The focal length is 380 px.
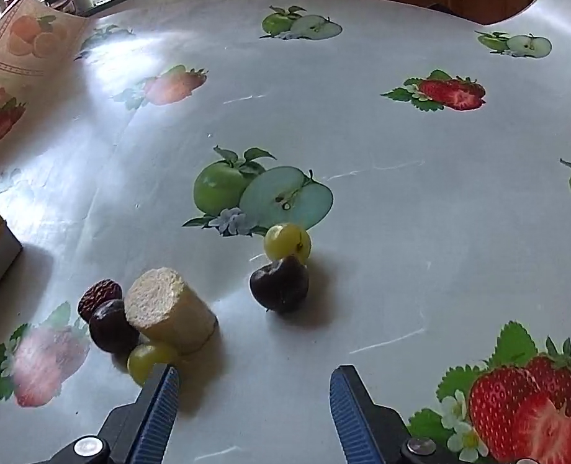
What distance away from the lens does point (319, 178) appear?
246mm

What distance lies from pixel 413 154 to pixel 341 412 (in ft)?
0.638

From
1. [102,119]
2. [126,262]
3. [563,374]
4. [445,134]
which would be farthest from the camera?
[102,119]

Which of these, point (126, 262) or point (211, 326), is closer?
point (211, 326)

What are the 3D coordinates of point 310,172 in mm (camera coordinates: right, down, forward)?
(17, -40, 252)

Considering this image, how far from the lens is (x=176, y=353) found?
0.537 feet

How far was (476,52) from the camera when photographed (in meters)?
0.346

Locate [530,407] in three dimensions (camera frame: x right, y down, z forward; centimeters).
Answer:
(10.2, 6.7, 11.9)

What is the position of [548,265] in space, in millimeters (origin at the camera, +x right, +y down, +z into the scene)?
(138, 13, 165)

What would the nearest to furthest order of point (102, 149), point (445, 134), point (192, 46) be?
point (445, 134), point (102, 149), point (192, 46)

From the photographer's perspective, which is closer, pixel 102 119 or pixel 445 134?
pixel 445 134

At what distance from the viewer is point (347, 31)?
38.4cm

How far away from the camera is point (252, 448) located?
0.135m

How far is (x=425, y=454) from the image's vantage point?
70mm

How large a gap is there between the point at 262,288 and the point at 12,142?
0.377 meters

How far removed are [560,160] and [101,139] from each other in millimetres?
371

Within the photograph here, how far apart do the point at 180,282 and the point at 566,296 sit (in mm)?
192

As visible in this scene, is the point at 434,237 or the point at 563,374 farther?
the point at 434,237

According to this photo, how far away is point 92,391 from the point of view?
0.166 m

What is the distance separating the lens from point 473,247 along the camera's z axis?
18.5cm

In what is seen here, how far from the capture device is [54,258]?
0.790 feet

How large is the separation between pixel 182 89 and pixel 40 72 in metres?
0.264

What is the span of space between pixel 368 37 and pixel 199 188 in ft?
0.873
